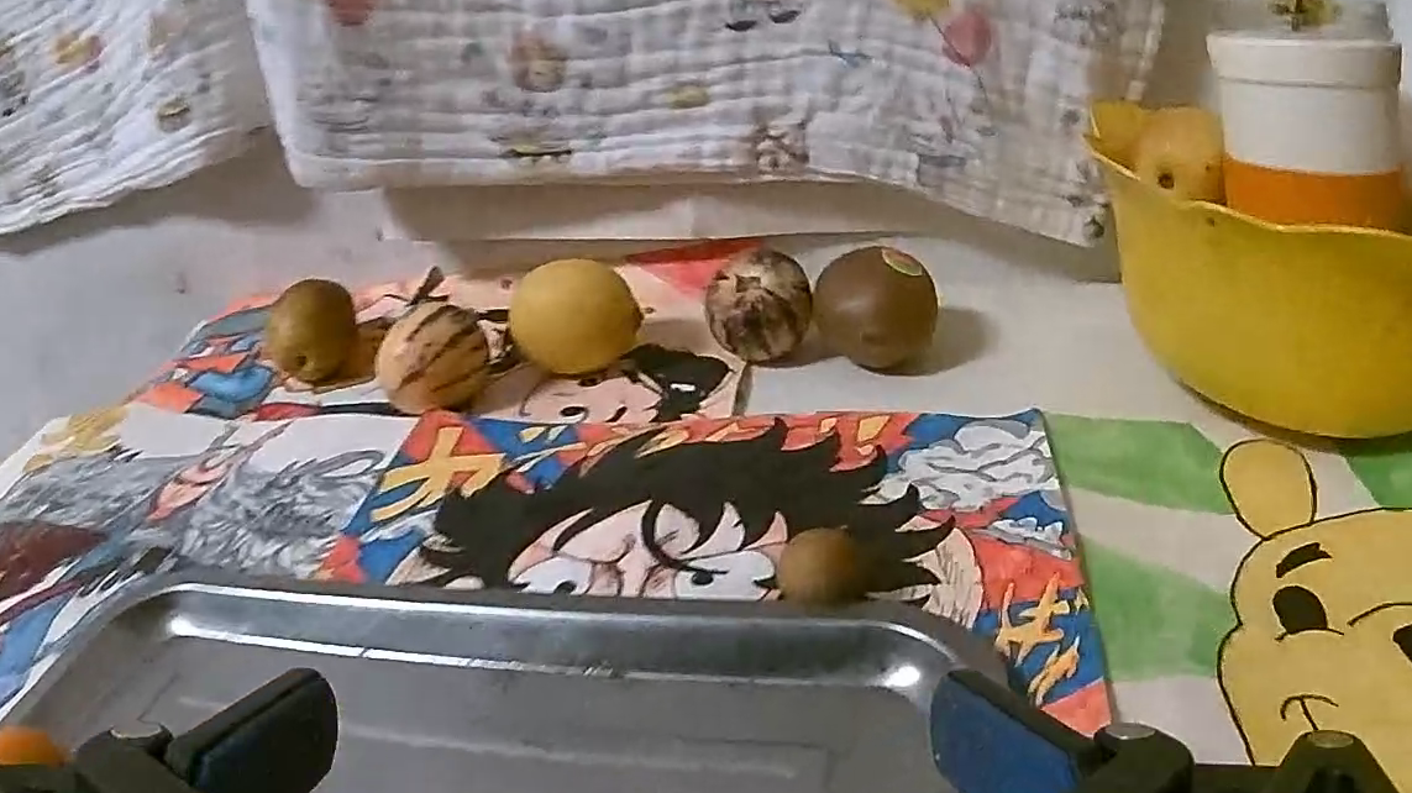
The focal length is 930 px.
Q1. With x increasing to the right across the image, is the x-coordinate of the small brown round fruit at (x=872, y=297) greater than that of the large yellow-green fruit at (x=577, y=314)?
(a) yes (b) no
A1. a

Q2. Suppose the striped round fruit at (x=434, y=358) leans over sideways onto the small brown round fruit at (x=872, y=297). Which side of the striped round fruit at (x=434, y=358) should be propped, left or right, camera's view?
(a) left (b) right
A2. b

